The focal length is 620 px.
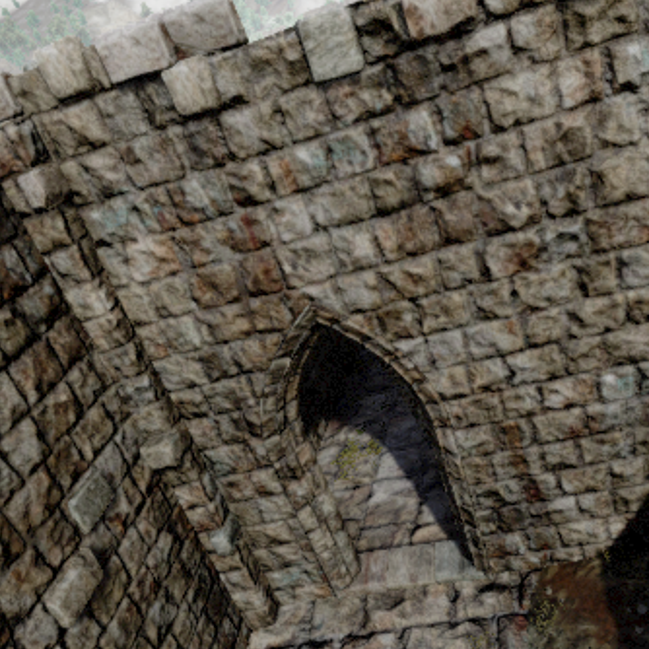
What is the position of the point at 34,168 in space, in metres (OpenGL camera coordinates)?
(-2.52, 1.35, -6.12)

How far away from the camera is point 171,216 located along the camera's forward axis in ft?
20.7

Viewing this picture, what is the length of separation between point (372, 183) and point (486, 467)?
11.4ft

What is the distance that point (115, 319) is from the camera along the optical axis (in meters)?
6.66

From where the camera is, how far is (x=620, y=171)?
5.22m

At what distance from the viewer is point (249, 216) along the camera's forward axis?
6144mm

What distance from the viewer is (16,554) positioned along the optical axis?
17.5 feet

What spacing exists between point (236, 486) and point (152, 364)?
1.82 m

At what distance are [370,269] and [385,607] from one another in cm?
461

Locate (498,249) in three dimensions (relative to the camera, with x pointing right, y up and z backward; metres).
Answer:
(1.65, 0.69, -5.73)

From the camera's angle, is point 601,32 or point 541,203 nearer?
point 601,32

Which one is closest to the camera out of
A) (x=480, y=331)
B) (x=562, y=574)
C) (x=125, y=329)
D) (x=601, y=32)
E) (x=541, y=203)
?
(x=601, y=32)

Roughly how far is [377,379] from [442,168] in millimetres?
8674

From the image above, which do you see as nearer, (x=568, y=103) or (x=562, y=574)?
(x=568, y=103)

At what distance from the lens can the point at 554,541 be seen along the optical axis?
723 cm

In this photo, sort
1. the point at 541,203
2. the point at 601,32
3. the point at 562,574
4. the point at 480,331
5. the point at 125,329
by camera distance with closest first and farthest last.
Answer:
the point at 601,32 < the point at 541,203 < the point at 480,331 < the point at 125,329 < the point at 562,574

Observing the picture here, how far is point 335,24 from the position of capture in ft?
17.1

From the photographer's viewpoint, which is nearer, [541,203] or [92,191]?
[541,203]

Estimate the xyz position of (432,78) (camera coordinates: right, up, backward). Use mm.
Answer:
(930, 2007, -5308)

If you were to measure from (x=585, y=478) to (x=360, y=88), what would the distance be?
4.80 metres

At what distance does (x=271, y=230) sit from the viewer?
6.16m

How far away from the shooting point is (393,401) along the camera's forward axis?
12731 mm

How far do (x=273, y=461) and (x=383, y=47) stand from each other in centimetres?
443
